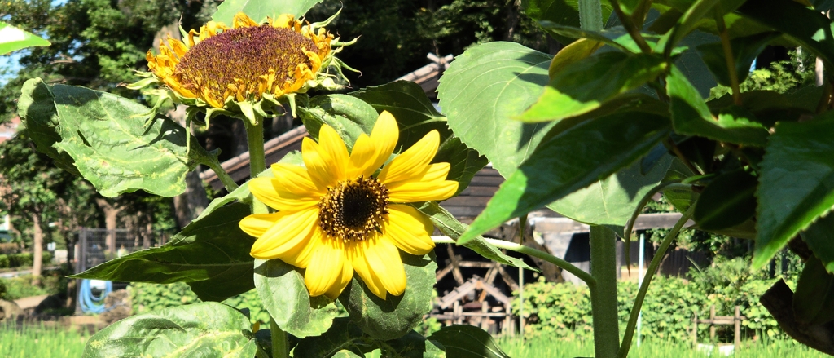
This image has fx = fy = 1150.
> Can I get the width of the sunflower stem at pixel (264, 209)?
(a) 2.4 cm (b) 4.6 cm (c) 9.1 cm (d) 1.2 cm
d
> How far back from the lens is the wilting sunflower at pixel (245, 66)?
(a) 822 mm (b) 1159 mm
a
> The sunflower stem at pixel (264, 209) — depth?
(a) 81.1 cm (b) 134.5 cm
a
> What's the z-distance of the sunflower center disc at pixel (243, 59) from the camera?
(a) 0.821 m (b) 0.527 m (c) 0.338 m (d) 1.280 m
a
